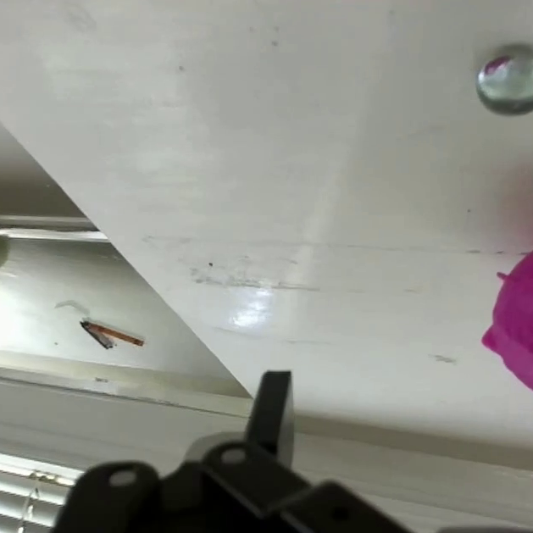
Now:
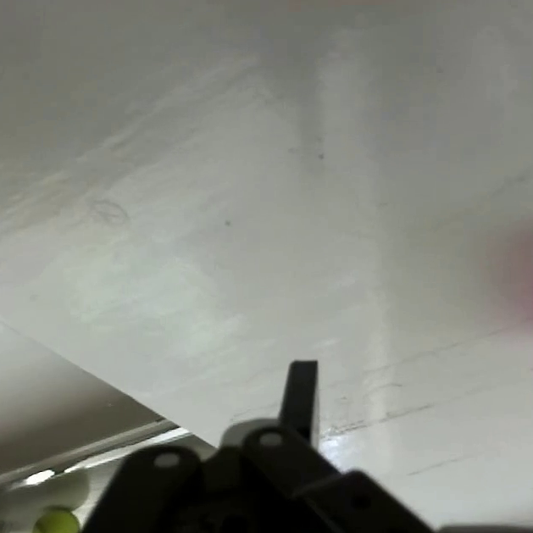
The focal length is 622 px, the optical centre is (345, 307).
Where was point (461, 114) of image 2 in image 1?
[399, 57]
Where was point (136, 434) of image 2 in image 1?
[62, 222]
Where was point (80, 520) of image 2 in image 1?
out of view
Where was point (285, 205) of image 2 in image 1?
[235, 72]
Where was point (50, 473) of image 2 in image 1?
out of view
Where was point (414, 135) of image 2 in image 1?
[357, 58]
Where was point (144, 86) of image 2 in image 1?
out of view
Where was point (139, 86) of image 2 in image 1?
out of view
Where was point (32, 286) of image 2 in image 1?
out of view
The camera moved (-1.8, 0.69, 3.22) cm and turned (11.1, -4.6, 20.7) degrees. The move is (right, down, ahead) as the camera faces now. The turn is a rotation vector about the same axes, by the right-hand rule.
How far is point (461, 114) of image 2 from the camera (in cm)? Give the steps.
Match in image 1: (399, 57)
Lens distortion: small
Without the rotation = (399, 57) rotated by (-11.1, 4.6, -20.7) degrees = (378, 174)
Disparity in x = 378 - 461 = -83 px
Pixels from centre = 378 - 345 = 33 px
Depth = (focal length * move right - pixels from centre * move ahead) / disparity = (622 * (-1.8) - 33 * 3.22) / (-83) = (-1119.6 - 106.26) / (-83) = -1225.86 / (-83) = 14.8 cm
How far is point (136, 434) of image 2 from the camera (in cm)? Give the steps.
Match in image 1: (62, 222)
Lens distortion: small
Without the rotation = (62, 222) rotated by (-11.1, 4.6, -20.7) degrees = (127, 435)
Disparity in x = 127 - 136 = -9 px, too small to triangulate
Depth ≈ 68.1 cm
